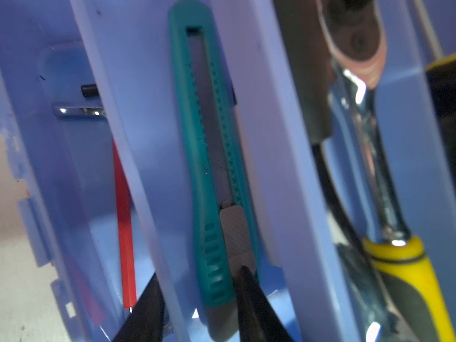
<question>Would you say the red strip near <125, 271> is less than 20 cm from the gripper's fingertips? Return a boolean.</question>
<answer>true</answer>
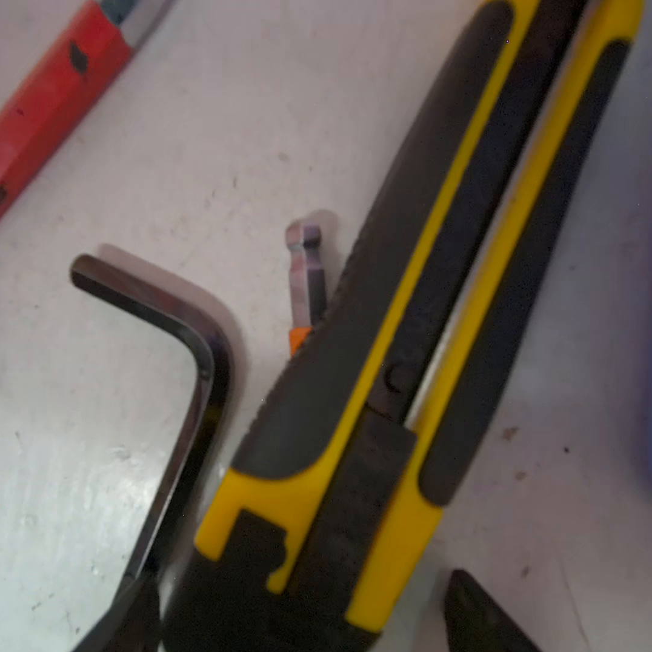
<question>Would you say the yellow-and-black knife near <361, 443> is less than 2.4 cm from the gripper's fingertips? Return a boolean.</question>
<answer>false</answer>
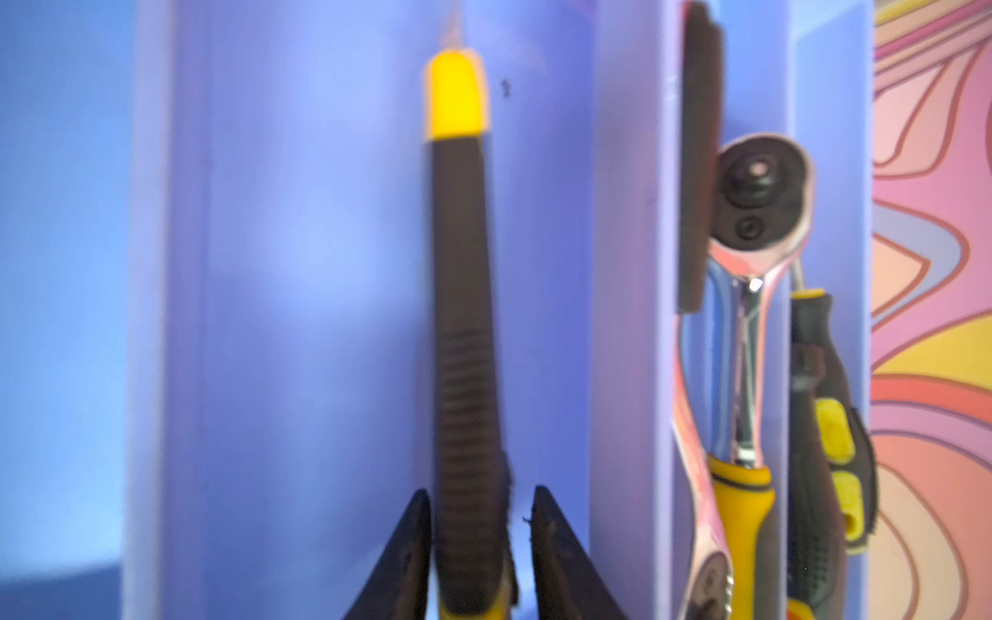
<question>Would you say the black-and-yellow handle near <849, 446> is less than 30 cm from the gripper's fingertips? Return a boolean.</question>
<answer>true</answer>
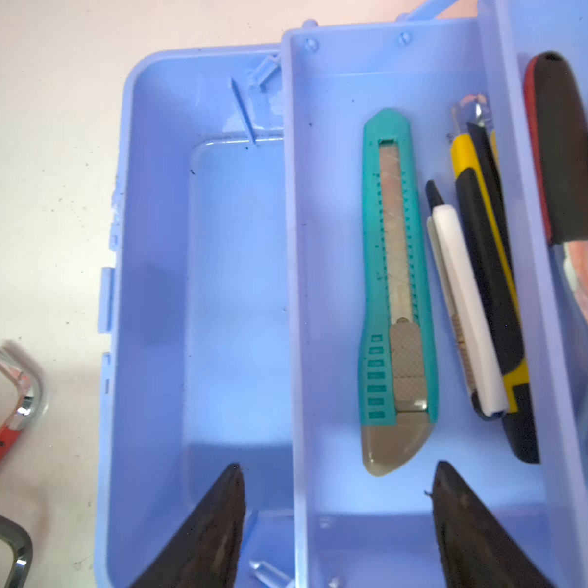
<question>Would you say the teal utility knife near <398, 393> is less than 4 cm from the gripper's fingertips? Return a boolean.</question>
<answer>false</answer>
